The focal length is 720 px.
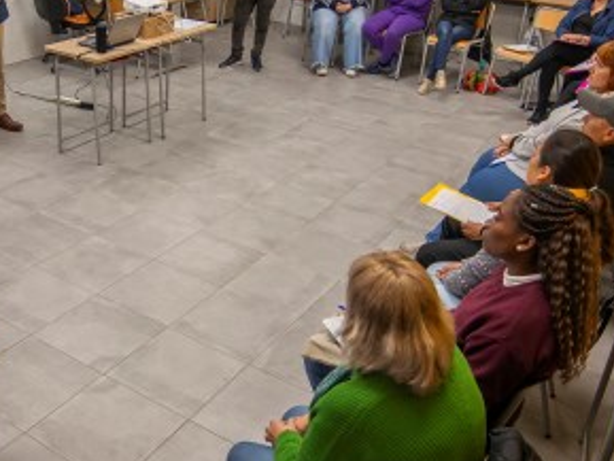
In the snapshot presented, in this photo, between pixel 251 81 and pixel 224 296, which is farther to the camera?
pixel 251 81

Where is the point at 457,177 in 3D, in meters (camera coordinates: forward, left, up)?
(5.34, -1.04, 0.39)

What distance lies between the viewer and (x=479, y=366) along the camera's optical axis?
2111mm

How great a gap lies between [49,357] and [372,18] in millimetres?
5609

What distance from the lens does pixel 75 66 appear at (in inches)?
281

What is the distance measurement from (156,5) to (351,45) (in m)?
2.50

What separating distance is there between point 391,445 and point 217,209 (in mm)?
3079

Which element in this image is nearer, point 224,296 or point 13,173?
point 224,296

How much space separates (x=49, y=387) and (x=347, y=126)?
12.6ft

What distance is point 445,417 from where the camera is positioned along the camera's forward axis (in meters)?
1.63

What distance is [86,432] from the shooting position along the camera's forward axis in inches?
108

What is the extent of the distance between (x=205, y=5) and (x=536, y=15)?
383 centimetres

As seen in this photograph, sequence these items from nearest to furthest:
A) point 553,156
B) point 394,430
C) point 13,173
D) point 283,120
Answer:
1. point 394,430
2. point 553,156
3. point 13,173
4. point 283,120

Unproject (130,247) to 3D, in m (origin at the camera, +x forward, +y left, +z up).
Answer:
(4.00, 1.01, -0.10)

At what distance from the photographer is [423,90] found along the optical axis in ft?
23.6

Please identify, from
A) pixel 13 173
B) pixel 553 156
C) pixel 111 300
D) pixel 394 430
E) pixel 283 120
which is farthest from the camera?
pixel 283 120

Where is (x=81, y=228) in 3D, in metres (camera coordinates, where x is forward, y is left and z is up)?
(4.13, 1.34, 0.01)

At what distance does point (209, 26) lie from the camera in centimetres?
566

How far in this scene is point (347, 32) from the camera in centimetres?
758

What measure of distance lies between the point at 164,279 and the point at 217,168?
150 cm

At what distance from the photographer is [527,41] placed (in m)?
7.73

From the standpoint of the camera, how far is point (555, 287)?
7.07ft
